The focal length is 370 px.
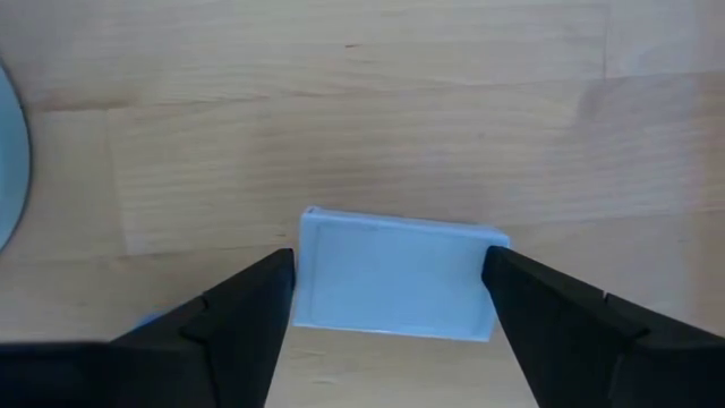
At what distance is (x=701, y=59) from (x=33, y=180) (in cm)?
20.3

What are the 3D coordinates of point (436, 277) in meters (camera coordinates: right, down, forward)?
(0.023, 0.022, 0.109)

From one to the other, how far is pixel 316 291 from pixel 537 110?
0.086m

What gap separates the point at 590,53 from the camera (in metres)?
0.110

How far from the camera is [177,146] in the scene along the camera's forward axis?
0.107 meters

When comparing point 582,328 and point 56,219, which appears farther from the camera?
point 56,219

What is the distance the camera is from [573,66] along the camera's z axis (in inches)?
4.33

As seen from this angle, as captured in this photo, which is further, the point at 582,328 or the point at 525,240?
the point at 525,240

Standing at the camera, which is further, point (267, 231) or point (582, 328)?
point (267, 231)

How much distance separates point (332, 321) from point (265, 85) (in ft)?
0.237

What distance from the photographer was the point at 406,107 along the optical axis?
0.109 m

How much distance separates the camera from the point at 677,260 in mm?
122

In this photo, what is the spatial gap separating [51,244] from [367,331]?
0.322ft

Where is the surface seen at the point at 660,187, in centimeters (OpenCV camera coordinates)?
(9.7, -0.5, 11.7)

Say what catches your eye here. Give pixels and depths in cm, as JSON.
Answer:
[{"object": "lavender block", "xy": [329, 272], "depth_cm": 10.8}]

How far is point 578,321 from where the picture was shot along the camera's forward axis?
0.227 ft

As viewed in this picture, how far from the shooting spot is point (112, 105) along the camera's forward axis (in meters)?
0.104

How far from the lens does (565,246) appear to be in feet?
0.389
